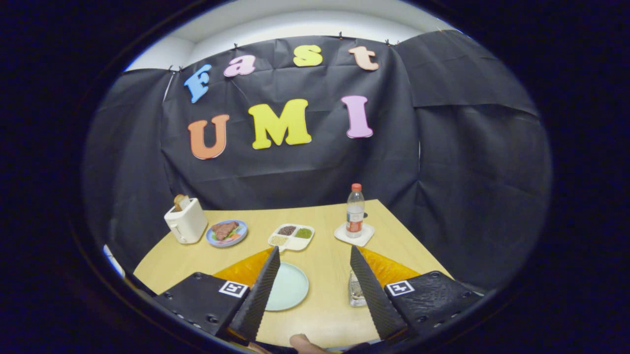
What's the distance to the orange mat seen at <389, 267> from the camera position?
The orange mat seen at <389, 267> sits about 9.3 centimeters away.
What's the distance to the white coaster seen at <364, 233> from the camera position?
The white coaster seen at <364, 233> sits about 54.2 centimeters away.
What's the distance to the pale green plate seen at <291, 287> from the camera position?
The pale green plate seen at <291, 287> sits about 31.5 centimeters away.
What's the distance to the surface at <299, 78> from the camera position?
The surface at <299, 78> sits about 75.6 centimeters away.
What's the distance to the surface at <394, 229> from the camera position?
The surface at <394, 229> sits about 55.0 centimeters away.
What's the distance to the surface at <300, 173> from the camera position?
The surface at <300, 173> sits about 92.1 centimeters away.
